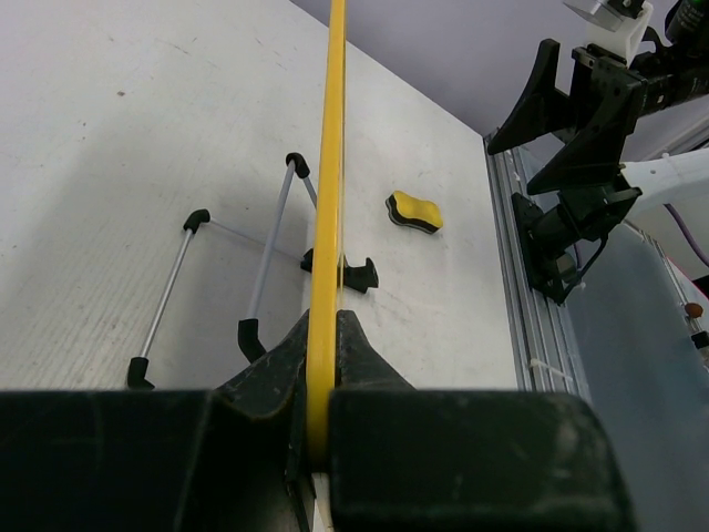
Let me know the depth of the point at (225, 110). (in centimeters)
45.2 cm.

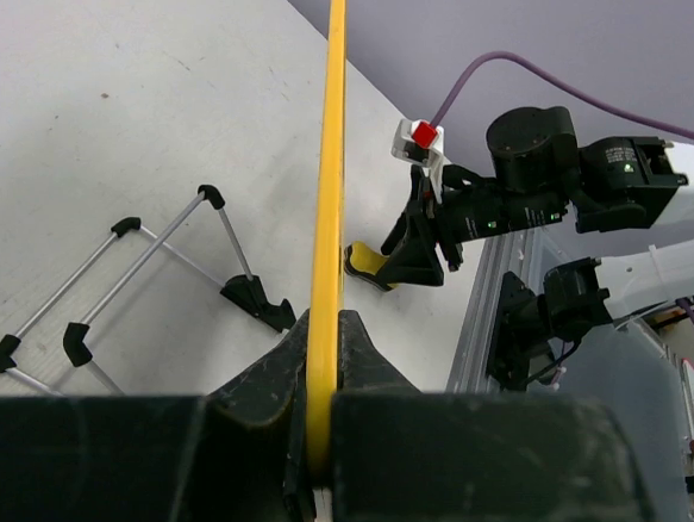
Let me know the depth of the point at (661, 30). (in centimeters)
62.9 cm.

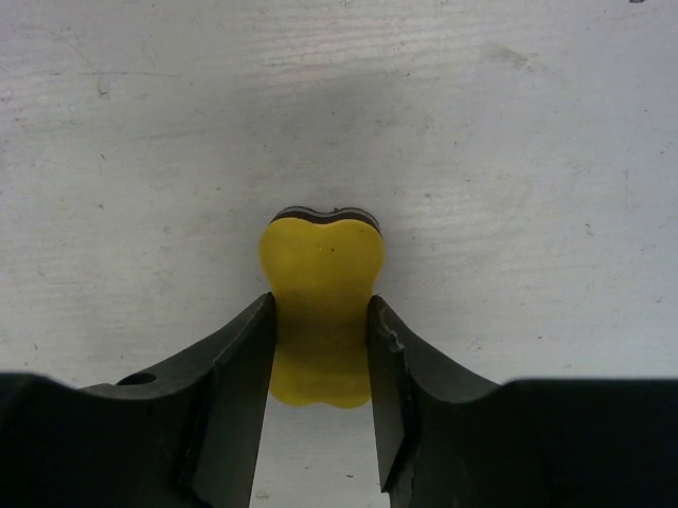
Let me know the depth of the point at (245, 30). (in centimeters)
12.6 cm.

